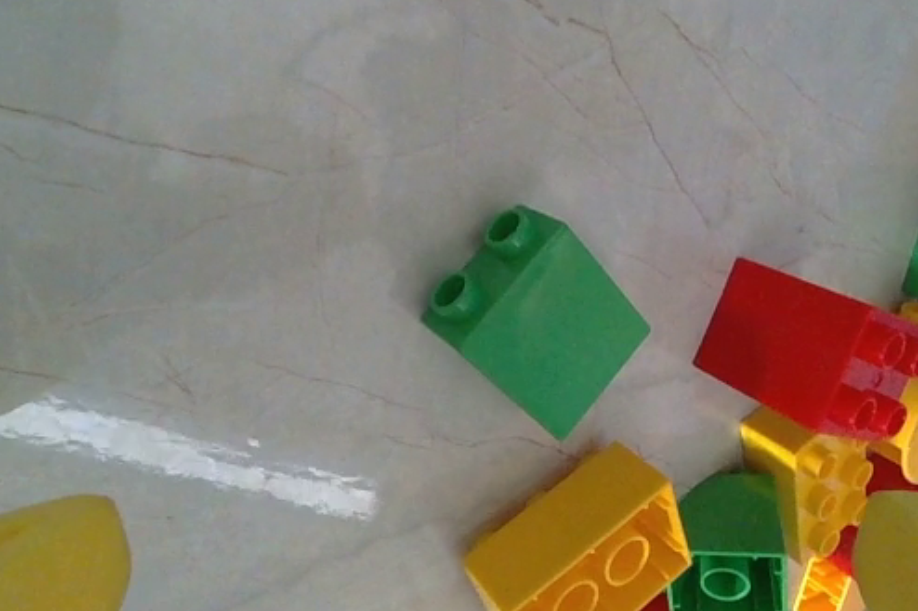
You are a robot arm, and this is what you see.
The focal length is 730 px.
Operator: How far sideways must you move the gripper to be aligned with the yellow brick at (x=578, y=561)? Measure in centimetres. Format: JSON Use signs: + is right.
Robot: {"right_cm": 2.1}
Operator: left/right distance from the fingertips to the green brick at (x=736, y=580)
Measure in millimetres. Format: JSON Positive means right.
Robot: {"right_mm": 70}
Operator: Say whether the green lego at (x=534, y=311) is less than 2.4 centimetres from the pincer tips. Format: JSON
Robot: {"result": false}
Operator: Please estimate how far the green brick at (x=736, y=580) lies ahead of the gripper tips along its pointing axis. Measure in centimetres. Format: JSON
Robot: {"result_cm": 7.4}
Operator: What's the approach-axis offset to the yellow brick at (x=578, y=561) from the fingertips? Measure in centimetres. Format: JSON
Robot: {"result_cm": 5.1}
